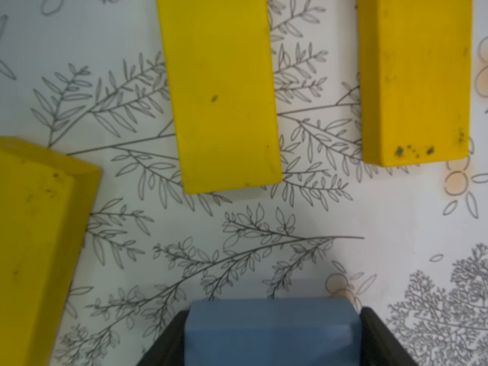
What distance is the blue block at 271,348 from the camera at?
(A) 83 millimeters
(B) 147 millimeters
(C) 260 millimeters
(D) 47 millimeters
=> A
